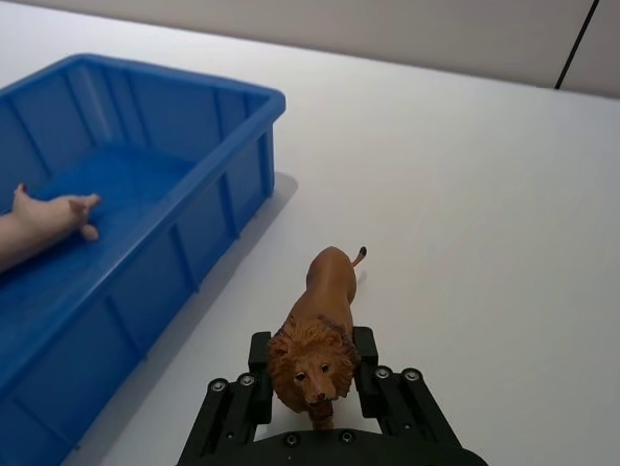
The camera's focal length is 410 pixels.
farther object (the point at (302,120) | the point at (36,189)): point at (302,120)
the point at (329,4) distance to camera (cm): 45.8
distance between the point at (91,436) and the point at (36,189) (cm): 19.5
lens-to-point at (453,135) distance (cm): 36.1
